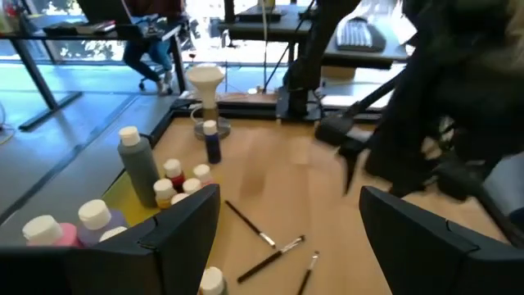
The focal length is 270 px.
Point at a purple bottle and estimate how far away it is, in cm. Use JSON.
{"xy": [101, 220], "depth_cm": 29.5}
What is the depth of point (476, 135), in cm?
22.2
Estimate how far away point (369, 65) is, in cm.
101.9
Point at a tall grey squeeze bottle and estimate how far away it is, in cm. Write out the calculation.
Pixel: (135, 152)
Opposite edges: (127, 172), (154, 161)
Size in the image = √((154 - 127)² + (172 - 161)²) = 29 px
Real size ≈ 4.7 cm
Depth = focal length × real size / size in the image = 270 × 4.7 / 29 = 43.8 cm
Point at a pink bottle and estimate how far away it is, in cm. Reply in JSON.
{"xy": [46, 233], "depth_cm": 27.4}
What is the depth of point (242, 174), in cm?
58.1
